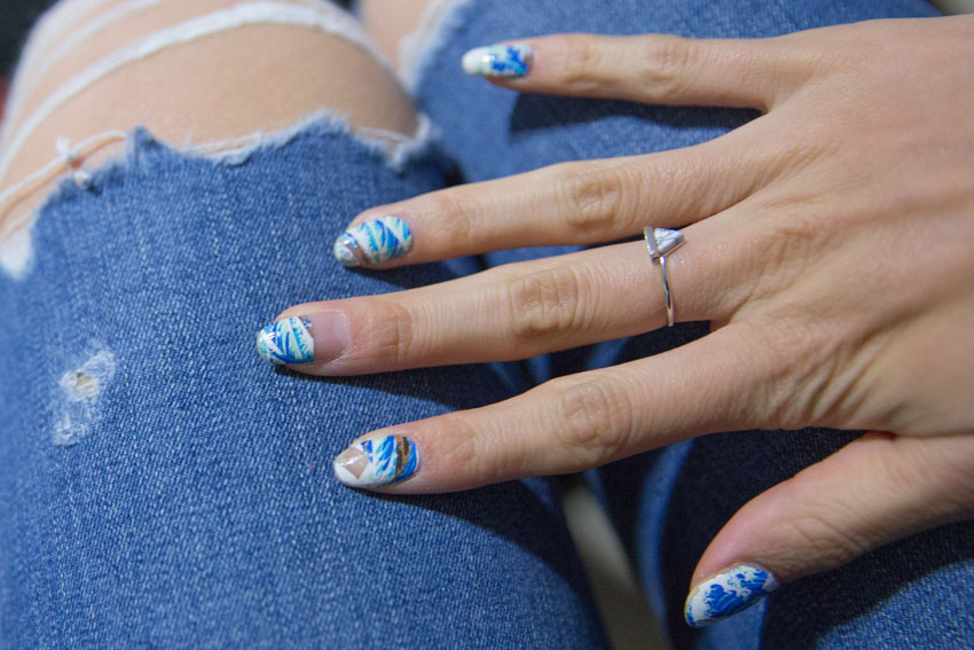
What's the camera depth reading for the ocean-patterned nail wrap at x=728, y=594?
14.1 centimetres.
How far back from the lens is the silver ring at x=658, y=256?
14.9 centimetres.
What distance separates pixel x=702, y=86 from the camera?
16.1 centimetres.
